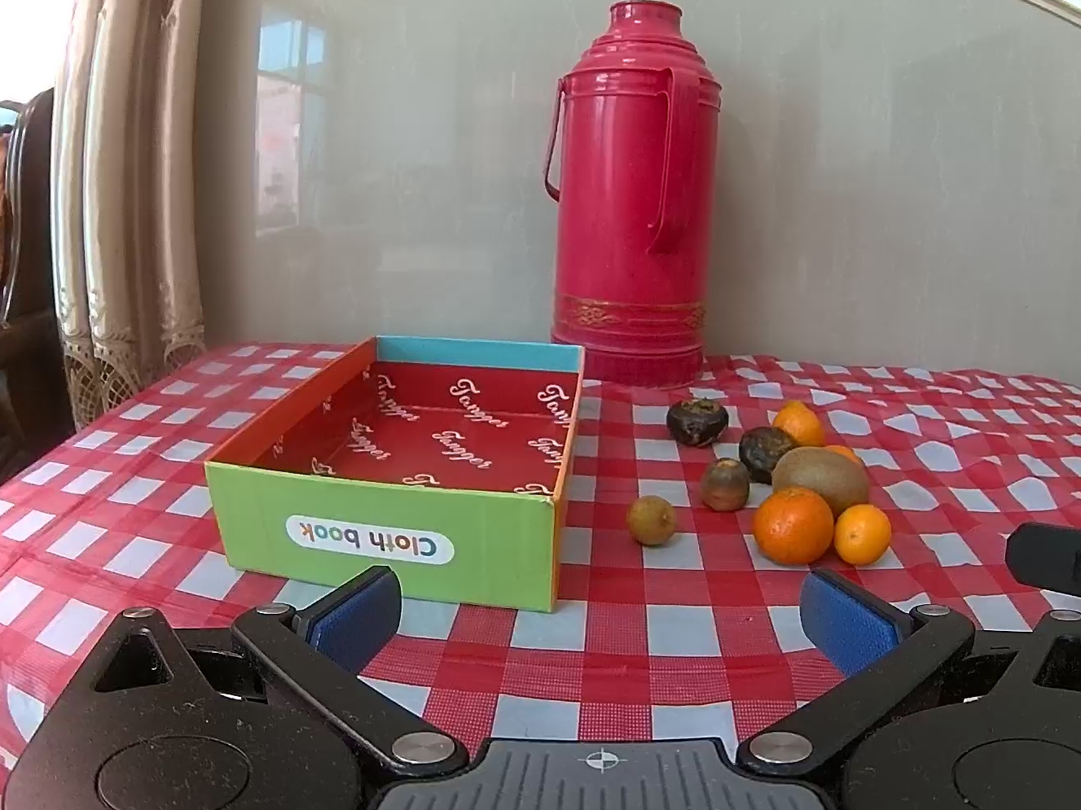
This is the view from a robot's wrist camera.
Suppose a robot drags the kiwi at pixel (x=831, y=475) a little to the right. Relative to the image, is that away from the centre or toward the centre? away from the centre
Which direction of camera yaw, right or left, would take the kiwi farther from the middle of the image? left
